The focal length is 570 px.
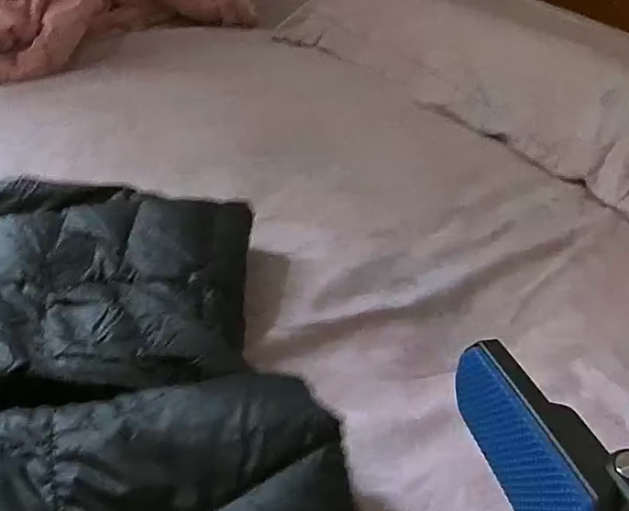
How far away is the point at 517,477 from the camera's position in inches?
3.66

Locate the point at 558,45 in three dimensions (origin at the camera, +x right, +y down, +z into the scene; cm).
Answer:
(26.1, -20.5, 51.8)

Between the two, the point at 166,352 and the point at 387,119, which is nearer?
the point at 166,352

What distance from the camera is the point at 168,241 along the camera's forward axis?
308mm

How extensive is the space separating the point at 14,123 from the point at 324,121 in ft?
1.06

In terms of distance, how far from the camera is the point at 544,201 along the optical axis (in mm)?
442

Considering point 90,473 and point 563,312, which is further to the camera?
point 563,312

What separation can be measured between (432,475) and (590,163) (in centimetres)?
33.4

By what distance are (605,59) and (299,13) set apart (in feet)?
1.61

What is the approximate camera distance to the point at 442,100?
59.7 cm

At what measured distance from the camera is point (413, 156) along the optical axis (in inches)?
19.79

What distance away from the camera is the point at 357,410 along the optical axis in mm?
262

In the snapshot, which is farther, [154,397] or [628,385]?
[628,385]

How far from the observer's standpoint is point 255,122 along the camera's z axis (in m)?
0.55

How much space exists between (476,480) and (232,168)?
326mm

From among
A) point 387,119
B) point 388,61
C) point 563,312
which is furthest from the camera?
point 388,61

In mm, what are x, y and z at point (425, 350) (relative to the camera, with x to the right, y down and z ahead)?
(61, 52, 301)

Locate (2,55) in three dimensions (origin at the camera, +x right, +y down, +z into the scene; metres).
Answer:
(-0.395, -0.251, 0.607)

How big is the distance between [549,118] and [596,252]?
166 mm

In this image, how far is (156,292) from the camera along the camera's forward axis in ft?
0.90

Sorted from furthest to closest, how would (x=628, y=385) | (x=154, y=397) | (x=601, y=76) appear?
(x=601, y=76)
(x=628, y=385)
(x=154, y=397)

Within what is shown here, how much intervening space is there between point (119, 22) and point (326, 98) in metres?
0.43

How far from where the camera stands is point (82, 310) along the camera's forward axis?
0.26 meters
